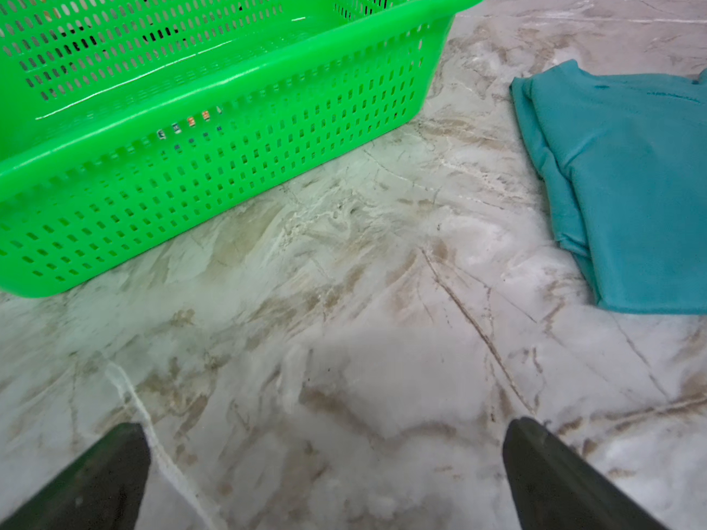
fingertip offset to the teal cloth located at <701, 197>: 19.1 cm right, 1.7 cm up, 11.1 cm forward
